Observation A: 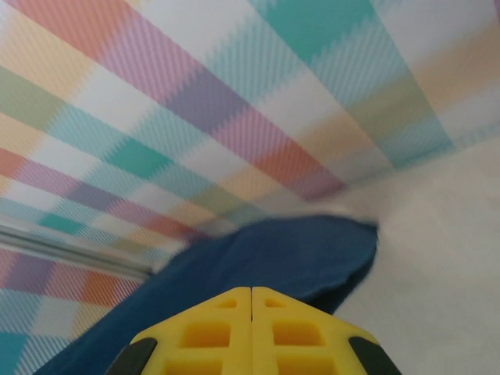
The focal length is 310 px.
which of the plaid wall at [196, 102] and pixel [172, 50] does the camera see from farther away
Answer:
the plaid wall at [196, 102]
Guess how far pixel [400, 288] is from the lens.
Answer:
16.8 inches
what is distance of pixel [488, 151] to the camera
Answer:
16.6 inches
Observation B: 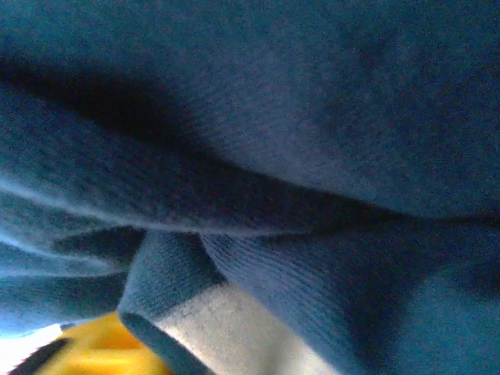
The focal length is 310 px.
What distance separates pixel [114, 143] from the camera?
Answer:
2.1 inches
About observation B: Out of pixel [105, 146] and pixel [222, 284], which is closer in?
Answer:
pixel [105, 146]
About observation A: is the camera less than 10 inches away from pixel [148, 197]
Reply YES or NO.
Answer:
NO
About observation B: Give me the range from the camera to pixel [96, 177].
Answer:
2.0 inches
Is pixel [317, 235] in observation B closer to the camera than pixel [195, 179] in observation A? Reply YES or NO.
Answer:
YES
